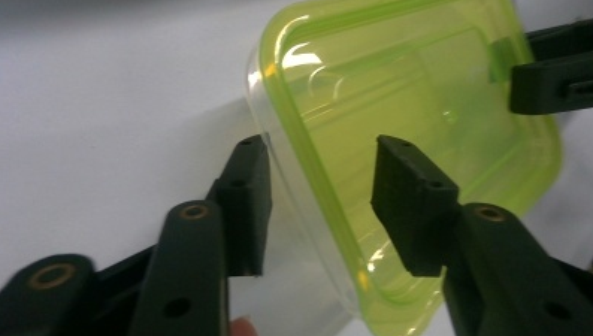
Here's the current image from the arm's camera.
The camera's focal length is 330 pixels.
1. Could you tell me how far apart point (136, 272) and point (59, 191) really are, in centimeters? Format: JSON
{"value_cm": 6.1}
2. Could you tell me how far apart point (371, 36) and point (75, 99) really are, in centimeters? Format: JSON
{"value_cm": 14.6}
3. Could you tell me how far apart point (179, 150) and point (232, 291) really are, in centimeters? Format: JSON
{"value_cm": 6.0}
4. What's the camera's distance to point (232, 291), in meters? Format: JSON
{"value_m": 0.130}
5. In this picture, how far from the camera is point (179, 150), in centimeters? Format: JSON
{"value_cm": 12.9}
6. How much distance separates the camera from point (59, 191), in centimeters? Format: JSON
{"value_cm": 10.8}
